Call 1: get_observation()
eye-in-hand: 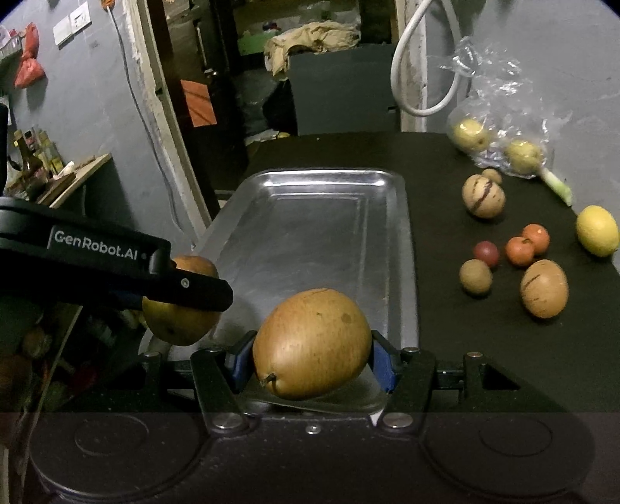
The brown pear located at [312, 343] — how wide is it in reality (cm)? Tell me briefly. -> Something like 5.2 cm.
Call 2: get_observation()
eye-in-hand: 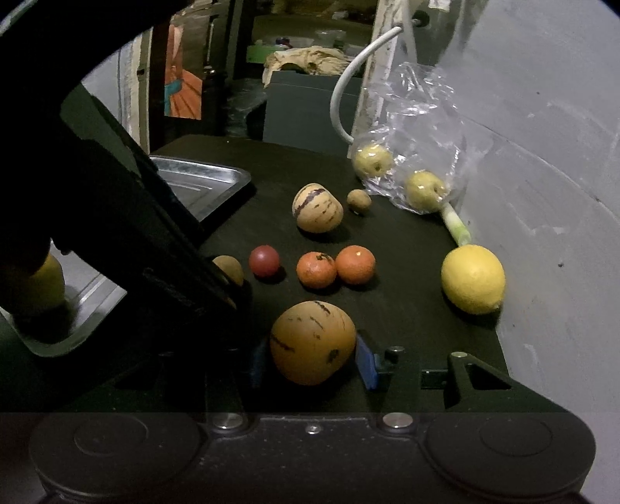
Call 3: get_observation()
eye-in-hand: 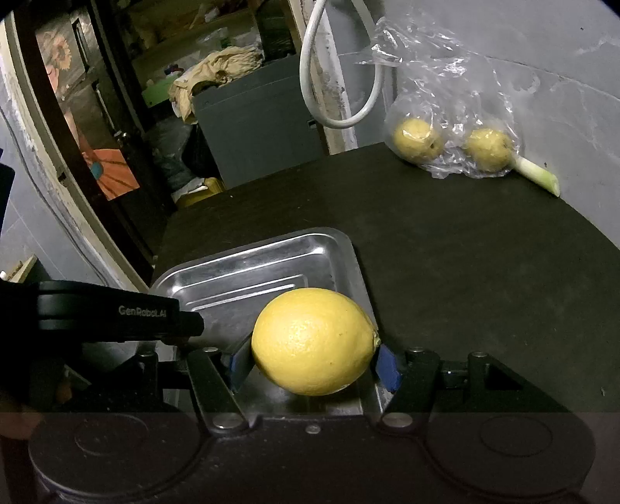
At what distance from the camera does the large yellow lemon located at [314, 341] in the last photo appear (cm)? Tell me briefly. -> That's 11.2 cm.
